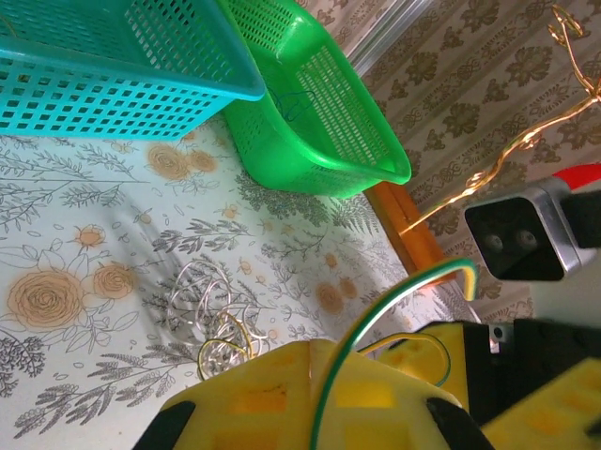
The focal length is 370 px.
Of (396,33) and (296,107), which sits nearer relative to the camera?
(296,107)

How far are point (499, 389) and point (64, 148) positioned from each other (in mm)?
343

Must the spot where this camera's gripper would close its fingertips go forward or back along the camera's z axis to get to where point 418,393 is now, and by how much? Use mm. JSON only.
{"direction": "back", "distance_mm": 29}

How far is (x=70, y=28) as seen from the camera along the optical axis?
1.205 ft

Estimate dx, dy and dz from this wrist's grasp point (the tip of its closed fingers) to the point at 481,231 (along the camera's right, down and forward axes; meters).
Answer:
(0.084, -0.032, 0.083)

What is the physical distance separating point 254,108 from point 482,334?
1.017 feet

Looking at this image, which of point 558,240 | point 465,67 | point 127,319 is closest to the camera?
point 558,240

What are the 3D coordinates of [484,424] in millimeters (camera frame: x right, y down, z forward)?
(86, 95, 173)

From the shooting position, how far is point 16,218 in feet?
0.791

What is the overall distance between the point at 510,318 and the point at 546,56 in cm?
45.3

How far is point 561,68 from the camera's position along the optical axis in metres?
0.592

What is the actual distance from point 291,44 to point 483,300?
23.03 inches

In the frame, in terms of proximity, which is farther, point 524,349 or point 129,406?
point 129,406

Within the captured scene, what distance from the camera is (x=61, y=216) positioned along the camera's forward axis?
10.29 inches

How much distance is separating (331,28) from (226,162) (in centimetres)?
46.8

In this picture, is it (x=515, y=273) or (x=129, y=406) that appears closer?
(x=515, y=273)

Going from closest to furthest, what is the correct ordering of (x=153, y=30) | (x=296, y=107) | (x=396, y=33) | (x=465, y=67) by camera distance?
1. (x=153, y=30)
2. (x=296, y=107)
3. (x=465, y=67)
4. (x=396, y=33)

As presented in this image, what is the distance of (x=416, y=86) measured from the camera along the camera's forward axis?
751 mm

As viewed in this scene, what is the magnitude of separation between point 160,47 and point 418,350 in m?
0.398

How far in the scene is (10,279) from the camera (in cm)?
22.0

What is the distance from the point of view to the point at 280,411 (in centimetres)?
6.4

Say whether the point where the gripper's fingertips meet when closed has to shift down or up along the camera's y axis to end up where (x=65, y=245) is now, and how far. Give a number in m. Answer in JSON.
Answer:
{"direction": "up", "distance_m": 0.021}

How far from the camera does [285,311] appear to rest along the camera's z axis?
1.151 feet

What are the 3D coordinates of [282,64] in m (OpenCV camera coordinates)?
(-0.039, -0.292, 0.658)

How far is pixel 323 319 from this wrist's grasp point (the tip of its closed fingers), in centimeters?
29.3

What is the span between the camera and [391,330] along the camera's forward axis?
44.3 centimetres

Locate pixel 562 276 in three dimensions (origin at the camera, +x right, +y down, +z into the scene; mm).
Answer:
(107, 21, 149)
